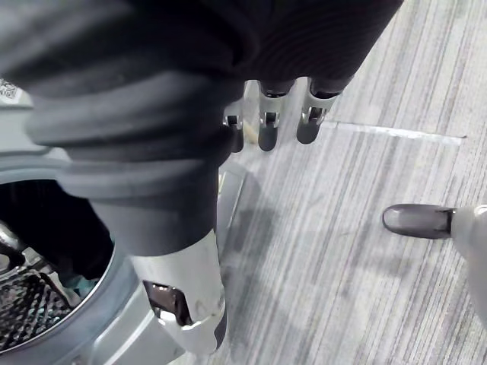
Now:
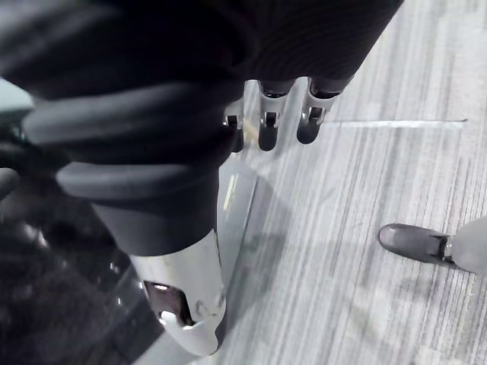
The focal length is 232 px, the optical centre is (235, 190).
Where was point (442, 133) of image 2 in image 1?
[439, 148]
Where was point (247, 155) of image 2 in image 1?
hidden
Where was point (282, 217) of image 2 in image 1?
[268, 219]
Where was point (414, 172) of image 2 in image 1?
[406, 186]
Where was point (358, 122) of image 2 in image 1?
[356, 126]
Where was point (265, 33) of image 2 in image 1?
on the gripper
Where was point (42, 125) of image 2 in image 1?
on the gripper
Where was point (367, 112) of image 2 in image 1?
[366, 116]
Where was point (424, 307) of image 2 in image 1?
[401, 321]
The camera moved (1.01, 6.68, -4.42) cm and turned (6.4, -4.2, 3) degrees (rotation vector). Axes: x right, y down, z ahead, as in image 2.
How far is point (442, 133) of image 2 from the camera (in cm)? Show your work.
In image 1: (439, 148)
Lens distortion: small
Without the rotation = (439, 148) rotated by (-6.4, 4.2, -3) degrees = (465, 161)
Disparity in y = 161 - 133 = 28 px
Pixels from centre = 161 - 190 = -29 px
Depth = (focal length * move down - pixels from centre * move ahead) / disparity = (232 * 6.68 - (-29) * (-4.42)) / 28 = (1549.76 - 128.18) / 28 = 1421.58 / 28 = 50.8 cm
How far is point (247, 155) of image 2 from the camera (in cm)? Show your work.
In image 1: hidden, so can't triangulate
Depth by eye ≈ 78.0 cm
